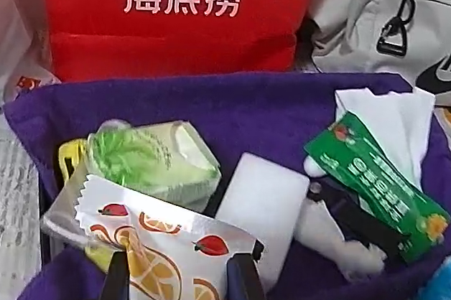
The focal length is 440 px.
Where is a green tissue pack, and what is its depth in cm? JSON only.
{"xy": [153, 158], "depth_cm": 26.6}
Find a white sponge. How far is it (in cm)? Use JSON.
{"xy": [261, 202], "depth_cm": 27.8}
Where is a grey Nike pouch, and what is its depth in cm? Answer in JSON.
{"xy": [433, 15], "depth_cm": 37.0}
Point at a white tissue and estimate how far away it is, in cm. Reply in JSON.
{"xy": [390, 115], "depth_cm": 33.6}
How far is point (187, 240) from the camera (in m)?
0.127
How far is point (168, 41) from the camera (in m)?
0.378
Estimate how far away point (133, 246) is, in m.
0.125
